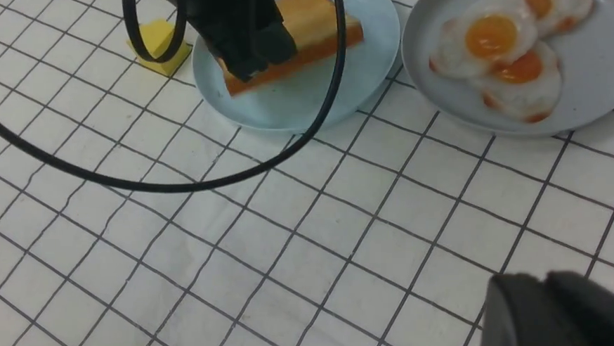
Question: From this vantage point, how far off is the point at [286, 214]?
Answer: It's 50.1cm away.

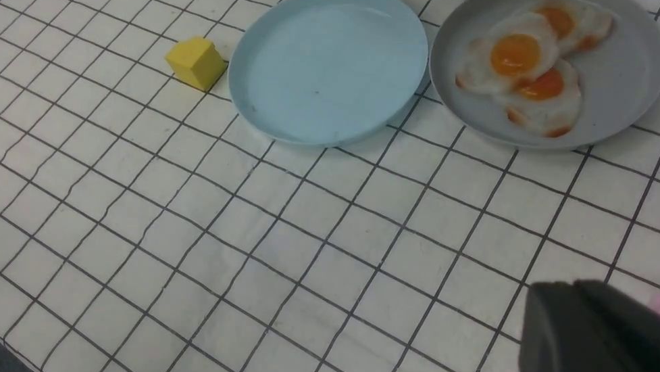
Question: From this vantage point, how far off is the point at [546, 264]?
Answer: It's 44.7cm away.

